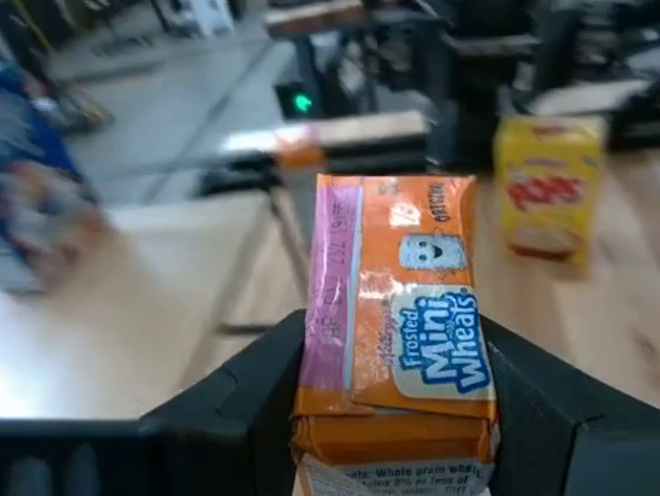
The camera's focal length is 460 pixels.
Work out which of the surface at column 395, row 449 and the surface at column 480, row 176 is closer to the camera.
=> The surface at column 395, row 449
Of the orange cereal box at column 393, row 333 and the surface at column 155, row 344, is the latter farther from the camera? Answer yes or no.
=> Yes
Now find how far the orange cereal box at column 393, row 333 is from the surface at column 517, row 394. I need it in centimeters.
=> 2.5 cm
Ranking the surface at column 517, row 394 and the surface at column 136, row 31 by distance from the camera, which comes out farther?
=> The surface at column 136, row 31
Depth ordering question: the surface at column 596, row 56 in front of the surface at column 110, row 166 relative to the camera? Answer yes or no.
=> Yes
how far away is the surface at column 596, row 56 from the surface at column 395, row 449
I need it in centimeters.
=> 35.6 cm
